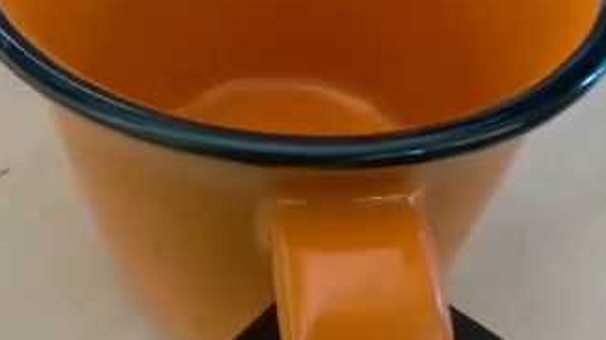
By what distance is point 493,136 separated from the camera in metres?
0.077

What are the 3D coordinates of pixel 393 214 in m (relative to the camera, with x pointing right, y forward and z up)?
(0.012, 0.081, -0.006)

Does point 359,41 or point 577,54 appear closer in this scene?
point 577,54

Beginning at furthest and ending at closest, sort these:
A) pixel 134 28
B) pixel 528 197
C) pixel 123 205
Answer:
pixel 528 197, pixel 134 28, pixel 123 205

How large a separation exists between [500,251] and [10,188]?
0.149m

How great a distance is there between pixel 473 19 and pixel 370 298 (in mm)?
89

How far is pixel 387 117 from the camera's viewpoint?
180 mm

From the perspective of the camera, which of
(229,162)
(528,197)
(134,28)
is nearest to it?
(229,162)

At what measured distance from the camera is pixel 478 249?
0.177 metres

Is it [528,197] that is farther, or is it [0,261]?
[528,197]

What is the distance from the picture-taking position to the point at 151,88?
0.524 feet

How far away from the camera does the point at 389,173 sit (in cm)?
7.9

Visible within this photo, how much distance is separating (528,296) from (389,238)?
10.8 centimetres

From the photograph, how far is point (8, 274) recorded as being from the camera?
16.6 cm

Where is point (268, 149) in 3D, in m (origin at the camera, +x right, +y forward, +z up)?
(-0.004, 0.072, 0.002)

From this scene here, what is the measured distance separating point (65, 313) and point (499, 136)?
129mm

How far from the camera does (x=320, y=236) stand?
7.8cm

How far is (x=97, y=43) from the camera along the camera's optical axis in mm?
136

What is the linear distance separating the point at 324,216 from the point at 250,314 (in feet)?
0.127

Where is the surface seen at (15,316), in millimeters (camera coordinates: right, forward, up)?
(-78, 159, -40)

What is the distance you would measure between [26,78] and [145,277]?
0.056m

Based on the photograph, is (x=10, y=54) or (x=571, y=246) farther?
(x=571, y=246)

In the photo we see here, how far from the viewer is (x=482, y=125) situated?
0.077 meters
